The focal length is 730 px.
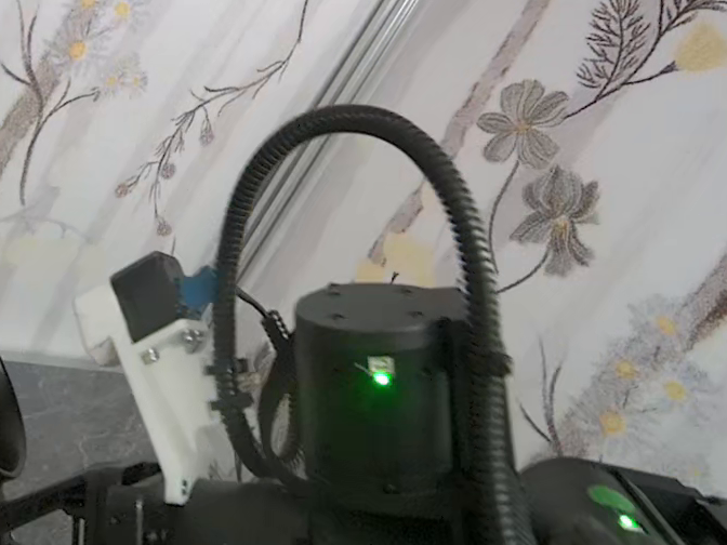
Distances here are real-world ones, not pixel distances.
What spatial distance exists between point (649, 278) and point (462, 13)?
13.92 inches

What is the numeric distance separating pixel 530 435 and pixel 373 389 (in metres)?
0.616

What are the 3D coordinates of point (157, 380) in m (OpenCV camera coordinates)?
(-0.083, 0.040, 0.291)

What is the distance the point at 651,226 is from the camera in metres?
0.802

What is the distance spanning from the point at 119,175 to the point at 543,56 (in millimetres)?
500

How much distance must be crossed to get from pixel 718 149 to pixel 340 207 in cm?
39.9

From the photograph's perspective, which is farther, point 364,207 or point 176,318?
point 364,207

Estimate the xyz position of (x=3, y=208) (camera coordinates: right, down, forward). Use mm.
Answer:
(-375, -58, 703)

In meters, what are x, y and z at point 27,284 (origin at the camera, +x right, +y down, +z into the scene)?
(-0.380, 0.018, 0.780)

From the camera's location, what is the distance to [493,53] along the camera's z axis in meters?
0.897

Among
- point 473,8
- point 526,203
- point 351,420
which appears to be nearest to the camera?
point 351,420

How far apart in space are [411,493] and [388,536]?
2.3 cm

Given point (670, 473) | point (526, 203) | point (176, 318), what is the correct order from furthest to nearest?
point (526, 203), point (670, 473), point (176, 318)

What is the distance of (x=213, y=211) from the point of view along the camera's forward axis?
3.128 feet

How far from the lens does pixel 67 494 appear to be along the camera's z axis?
287mm

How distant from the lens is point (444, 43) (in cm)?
92.7

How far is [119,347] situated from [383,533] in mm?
116

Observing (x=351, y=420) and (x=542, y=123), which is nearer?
(x=351, y=420)

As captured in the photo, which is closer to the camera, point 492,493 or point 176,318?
point 492,493

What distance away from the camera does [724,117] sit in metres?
0.787

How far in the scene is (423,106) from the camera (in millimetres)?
926

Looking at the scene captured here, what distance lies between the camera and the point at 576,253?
32.65 inches

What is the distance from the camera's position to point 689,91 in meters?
0.801
